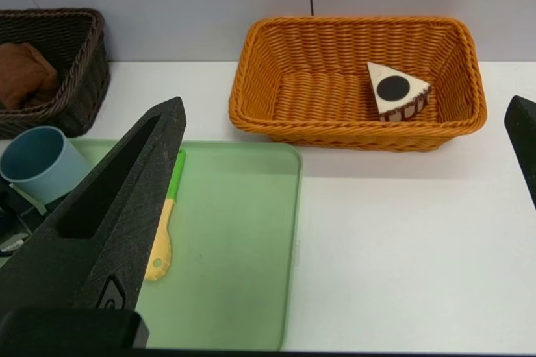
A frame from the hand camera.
From where the picture was taken, the cake slice @ [400, 91] is about 523 mm away.
Taking its longest dimension, the orange basket @ [302, 102] measures about 296 mm.
From the pale green plastic tray @ [213, 306] to the orange basket @ [302, 102] it is 290 mm.
Looking through the camera, the pale green plastic tray @ [213, 306] is about 445 mm away.
